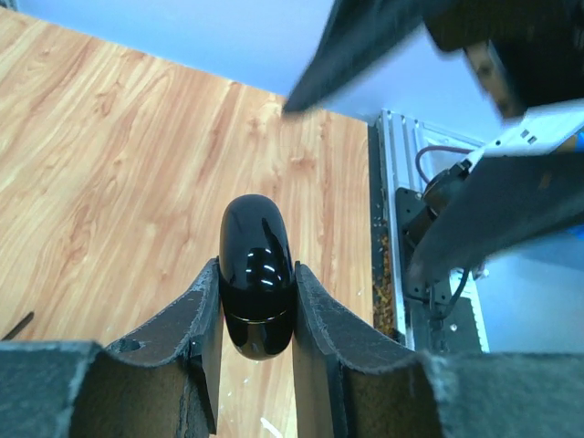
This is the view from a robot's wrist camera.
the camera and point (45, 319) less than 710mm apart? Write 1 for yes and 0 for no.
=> 1
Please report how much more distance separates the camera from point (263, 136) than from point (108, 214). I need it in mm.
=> 167
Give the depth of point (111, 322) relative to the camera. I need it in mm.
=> 397
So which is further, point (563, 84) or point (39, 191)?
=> point (39, 191)
